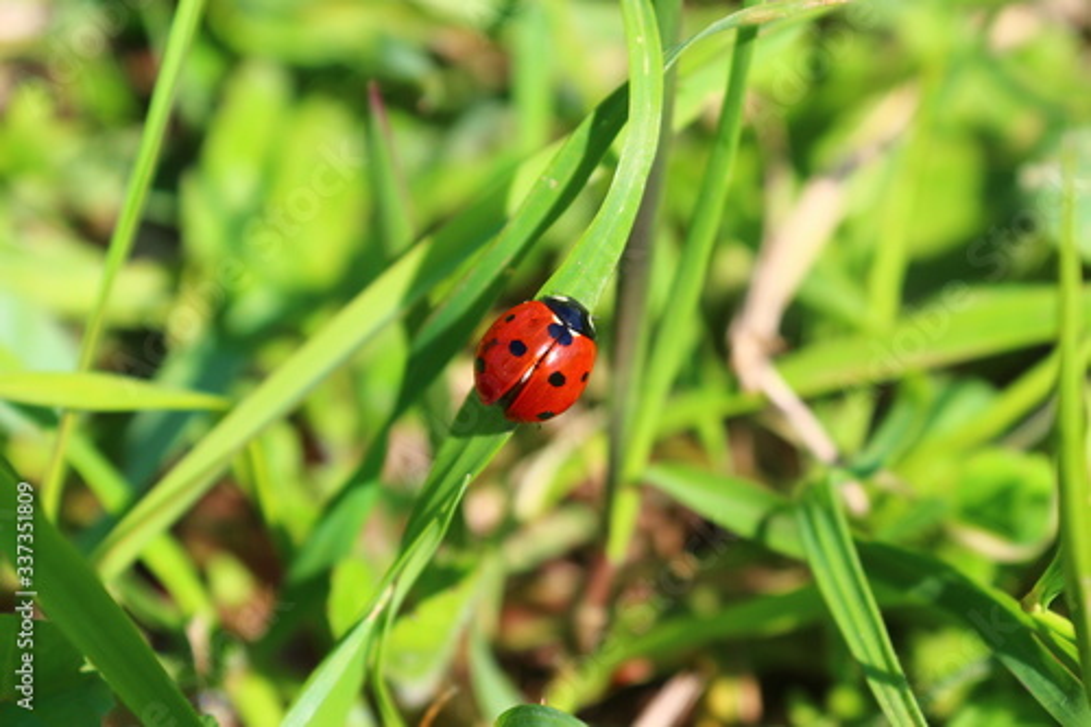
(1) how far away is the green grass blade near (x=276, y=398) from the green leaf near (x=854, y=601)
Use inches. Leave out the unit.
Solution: 1.3
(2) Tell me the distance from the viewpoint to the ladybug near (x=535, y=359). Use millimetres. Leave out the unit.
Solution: 93
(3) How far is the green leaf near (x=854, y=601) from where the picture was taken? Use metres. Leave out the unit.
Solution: 0.092
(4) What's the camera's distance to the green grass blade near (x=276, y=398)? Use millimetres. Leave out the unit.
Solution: 98
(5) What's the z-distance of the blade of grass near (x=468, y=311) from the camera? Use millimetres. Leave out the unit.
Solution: 94
